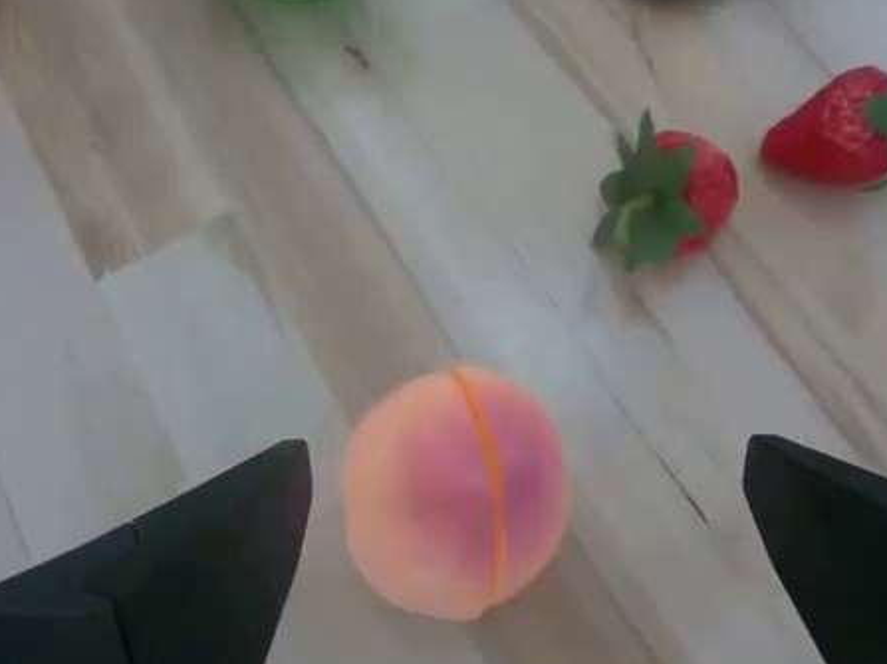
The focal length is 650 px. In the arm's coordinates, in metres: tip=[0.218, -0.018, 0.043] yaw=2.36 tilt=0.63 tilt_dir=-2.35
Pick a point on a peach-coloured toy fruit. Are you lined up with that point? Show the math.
Peach-coloured toy fruit: at (455, 478)
Where the gripper would land, going straight down: (521, 472)
Gap right in the picture ≈ -0.013 m
Gap up in the picture ≈ -0.002 m
Picture right, in the arm's axes = (cos(yaw), sin(yaw)) = (cos(2.36), sin(2.36)) = (-0.710, 0.704)
Picture up, in the arm's axes = (-sin(yaw), cos(yaw)) = (-0.704, -0.710)
Move = gap right × picture right + gap up × picture up = -0.013 × (-0.710, 0.704) + (-0.002) × (-0.704, -0.710) = (0.011, -0.008) m
Target = tip + move = (0.218, -0.018) + (0.011, -0.008) = (0.229, -0.026) m
Distance to move = √(0.011² + (-0.008)²) = 0.014 m
Lined up (within 0.02 m)? 0.014 < 0.02, so yes
